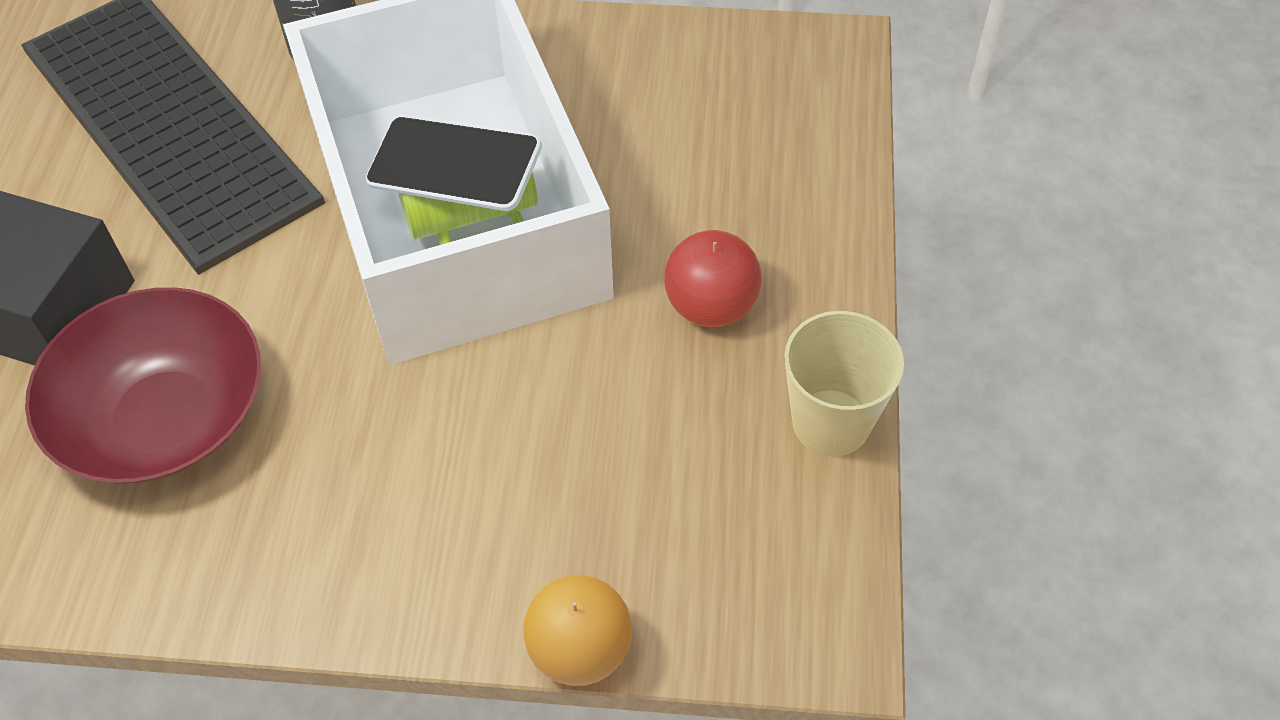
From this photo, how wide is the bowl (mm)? 184 mm.
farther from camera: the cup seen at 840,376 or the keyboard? The keyboard.
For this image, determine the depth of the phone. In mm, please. 1124 mm.
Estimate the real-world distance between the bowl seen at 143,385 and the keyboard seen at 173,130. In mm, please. 276 mm.
